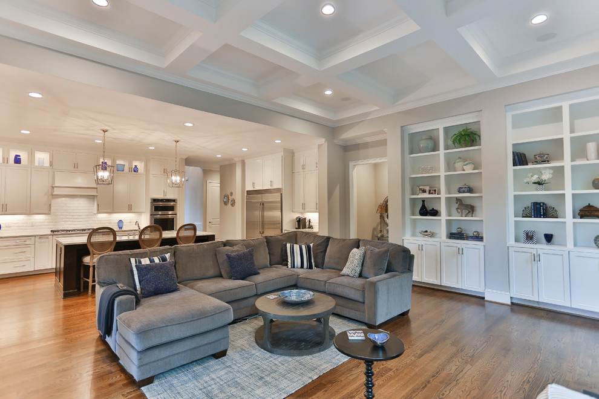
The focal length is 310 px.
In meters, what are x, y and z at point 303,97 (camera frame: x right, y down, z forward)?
(0.07, -1.76, 5.36)

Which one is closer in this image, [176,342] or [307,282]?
[176,342]

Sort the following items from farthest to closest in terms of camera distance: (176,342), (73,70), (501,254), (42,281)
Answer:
(42,281), (501,254), (73,70), (176,342)

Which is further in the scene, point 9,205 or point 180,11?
point 9,205

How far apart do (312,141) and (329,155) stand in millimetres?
452

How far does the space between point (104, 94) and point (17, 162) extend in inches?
167

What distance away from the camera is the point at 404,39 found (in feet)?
10.6

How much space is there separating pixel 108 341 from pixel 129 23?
316 centimetres

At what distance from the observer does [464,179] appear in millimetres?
5137

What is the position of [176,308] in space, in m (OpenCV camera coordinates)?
(-1.06, 0.94, 2.70)

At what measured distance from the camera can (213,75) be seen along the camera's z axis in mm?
4242

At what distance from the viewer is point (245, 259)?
159 inches

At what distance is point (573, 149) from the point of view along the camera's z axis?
4.09m

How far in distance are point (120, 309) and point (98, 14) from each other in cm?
278

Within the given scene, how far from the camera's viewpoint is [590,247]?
394 cm

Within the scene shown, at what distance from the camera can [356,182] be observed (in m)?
6.84

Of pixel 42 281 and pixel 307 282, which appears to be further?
pixel 42 281

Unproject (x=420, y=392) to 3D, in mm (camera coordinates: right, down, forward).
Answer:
(903, 1434, 2328)

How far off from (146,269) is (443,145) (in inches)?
185

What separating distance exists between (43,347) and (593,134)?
6642 mm

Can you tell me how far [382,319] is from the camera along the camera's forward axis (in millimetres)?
3486

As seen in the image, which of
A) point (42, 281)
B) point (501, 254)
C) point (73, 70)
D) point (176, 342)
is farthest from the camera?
point (42, 281)

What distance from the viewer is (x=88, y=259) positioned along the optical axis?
4863mm
